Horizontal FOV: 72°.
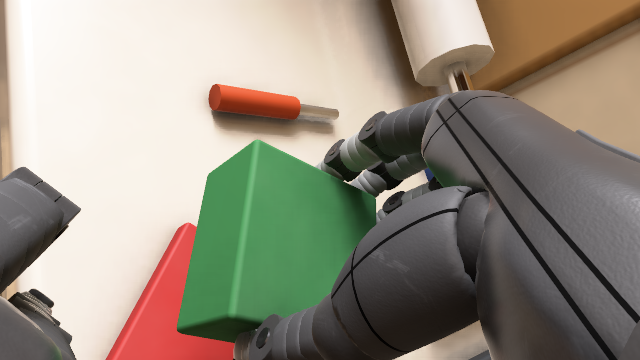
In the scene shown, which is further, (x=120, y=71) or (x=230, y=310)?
(x=120, y=71)

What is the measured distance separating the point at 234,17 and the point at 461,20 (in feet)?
0.611

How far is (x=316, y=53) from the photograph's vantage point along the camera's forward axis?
352 mm

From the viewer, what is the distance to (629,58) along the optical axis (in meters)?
0.358

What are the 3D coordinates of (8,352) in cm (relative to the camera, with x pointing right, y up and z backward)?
(-3.1, -1.7, -4.4)

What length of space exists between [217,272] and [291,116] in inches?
7.03

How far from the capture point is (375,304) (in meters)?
0.083

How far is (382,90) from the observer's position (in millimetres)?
394

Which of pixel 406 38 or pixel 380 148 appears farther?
pixel 406 38

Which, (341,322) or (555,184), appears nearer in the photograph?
(555,184)

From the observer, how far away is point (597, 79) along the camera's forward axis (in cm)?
37.5

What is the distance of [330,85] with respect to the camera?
0.349m

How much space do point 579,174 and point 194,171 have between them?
212mm

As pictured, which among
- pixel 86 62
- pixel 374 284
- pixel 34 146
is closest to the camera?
pixel 374 284

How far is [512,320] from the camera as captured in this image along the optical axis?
61 mm

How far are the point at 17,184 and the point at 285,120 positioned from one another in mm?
232

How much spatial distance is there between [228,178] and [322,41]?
0.242m

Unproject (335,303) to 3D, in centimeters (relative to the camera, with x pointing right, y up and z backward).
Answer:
(0.3, -2.6, -9.2)

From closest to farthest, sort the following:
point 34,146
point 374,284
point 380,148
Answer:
point 374,284 → point 380,148 → point 34,146

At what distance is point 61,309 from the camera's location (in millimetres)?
184

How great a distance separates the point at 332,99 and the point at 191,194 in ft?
0.493

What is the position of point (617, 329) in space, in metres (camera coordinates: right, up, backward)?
(0.033, -0.016, -0.048)

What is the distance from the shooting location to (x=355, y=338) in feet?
0.289
